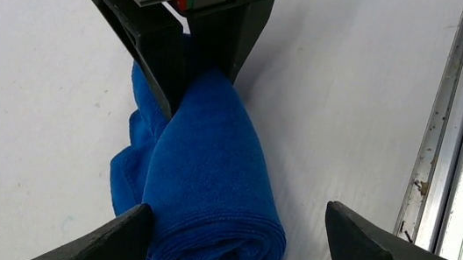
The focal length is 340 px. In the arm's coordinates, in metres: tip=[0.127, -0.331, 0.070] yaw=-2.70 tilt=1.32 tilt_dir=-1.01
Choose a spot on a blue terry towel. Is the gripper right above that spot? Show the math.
Blue terry towel: pixel (195, 166)
Going straight down, the gripper lands at: (245, 211)
Error right in the picture ≈ -0.023 m
Error up in the picture ≈ 0.023 m
Picture right, in the arm's axes = (cos(yaw), sin(yaw)) = (cos(-2.70), sin(-2.70)) = (-0.904, -0.427)
Picture up, in the arm's axes = (-sin(yaw), cos(yaw)) = (0.427, -0.904)
Move = error right · picture right + error up · picture up = -0.023 · (-0.904, -0.427) + 0.023 · (0.427, -0.904) = (0.031, -0.011) m
New position = tip + move = (0.127, -0.331) + (0.031, -0.011) = (0.158, -0.342) m
Length of the move = √(0.031² + (-0.011)²) = 0.033 m
Lined up (within 0.02 m)? 0.033 ≥ 0.02, so no
